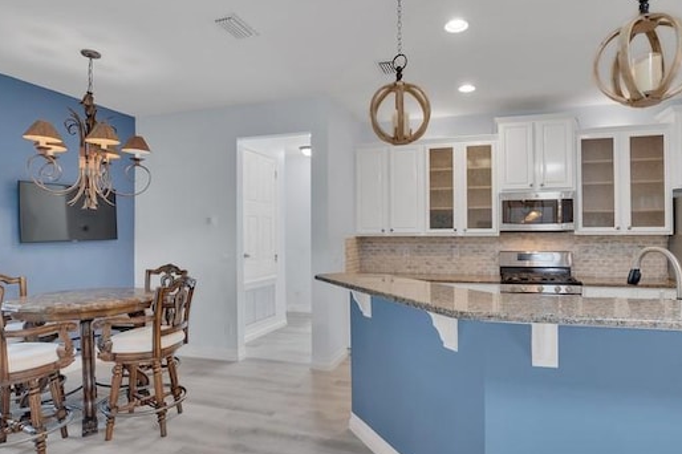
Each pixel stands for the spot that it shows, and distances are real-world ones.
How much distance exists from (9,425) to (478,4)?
400cm

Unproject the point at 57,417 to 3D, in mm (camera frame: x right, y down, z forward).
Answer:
(-1954, 1323, 3170)

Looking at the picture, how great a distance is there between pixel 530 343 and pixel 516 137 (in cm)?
339

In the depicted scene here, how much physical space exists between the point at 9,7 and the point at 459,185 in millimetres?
3990

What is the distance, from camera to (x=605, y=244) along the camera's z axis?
4571 mm

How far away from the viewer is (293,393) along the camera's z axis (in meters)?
3.80

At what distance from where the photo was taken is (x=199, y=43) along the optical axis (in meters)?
3.37

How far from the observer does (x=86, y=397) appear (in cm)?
319

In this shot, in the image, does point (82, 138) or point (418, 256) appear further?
point (418, 256)

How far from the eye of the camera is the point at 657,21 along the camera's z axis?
145 cm

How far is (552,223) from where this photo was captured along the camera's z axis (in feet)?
14.6

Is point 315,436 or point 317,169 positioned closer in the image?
point 315,436

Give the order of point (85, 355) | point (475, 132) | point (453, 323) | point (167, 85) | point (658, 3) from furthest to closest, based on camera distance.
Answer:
1. point (475, 132)
2. point (167, 85)
3. point (85, 355)
4. point (658, 3)
5. point (453, 323)

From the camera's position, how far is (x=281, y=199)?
6.66 metres

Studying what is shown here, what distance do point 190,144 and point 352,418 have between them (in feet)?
11.8

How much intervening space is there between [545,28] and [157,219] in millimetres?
4485

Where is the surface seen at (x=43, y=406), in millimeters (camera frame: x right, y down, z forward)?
(-2349, 1429, 3634)

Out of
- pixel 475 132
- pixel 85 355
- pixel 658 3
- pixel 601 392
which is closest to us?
pixel 601 392

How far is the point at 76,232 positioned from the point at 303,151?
134 inches

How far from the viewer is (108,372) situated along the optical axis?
182 inches

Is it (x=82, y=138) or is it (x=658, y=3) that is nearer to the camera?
(x=658, y=3)

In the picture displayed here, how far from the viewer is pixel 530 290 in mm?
4337

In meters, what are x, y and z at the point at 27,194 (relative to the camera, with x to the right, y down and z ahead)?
(-2.86, -0.29, 4.25)
